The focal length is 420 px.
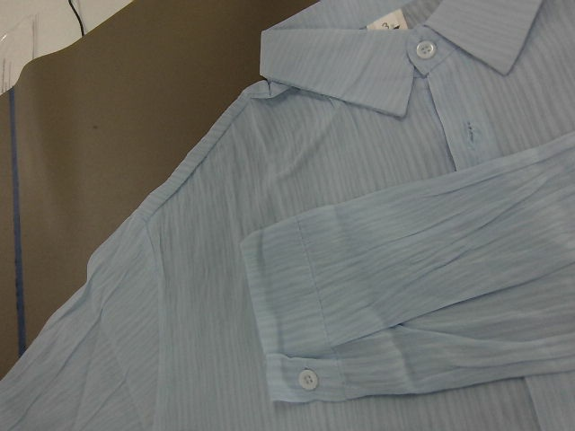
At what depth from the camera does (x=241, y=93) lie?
1.107 feet

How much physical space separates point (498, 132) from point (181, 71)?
265 mm

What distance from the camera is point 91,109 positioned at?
16.33 inches

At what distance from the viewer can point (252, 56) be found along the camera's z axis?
34.2 centimetres

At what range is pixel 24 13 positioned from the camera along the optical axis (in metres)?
0.704

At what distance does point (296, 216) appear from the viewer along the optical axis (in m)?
0.293

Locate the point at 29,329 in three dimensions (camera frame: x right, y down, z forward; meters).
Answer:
(-0.243, 0.109, 0.388)

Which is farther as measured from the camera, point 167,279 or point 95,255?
point 95,255

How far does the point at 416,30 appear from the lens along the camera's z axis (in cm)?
28.1

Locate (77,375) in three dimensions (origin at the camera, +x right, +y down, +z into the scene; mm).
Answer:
(-178, 137, 350)

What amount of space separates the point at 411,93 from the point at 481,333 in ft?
0.513

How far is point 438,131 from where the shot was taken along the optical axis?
10.40 inches

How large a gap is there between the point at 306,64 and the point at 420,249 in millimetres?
161

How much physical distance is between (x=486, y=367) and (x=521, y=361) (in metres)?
0.018

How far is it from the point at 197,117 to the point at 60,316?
21.7 cm

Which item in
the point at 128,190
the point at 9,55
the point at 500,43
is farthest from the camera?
the point at 9,55

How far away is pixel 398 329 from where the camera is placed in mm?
249

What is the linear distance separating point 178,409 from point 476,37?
0.327m

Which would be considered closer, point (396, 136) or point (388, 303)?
point (388, 303)

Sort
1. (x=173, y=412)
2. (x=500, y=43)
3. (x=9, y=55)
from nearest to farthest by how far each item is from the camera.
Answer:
(x=500, y=43) < (x=173, y=412) < (x=9, y=55)

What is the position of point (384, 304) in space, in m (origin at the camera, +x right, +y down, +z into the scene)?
(0.059, 0.056, 0.256)

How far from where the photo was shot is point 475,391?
226 millimetres
